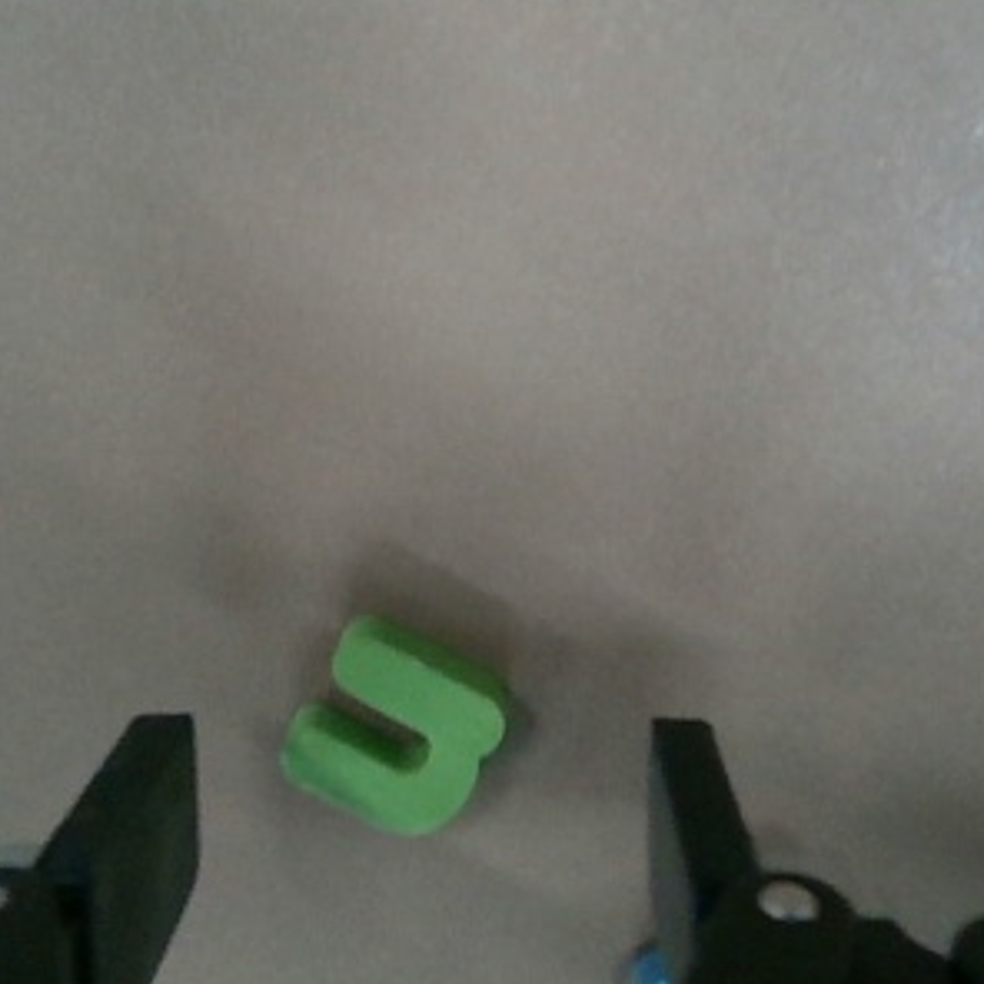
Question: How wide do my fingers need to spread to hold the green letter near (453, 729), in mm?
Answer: Around 23 mm, I'd say.

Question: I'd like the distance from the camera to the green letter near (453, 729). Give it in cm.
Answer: About 16.0 cm from the camera.

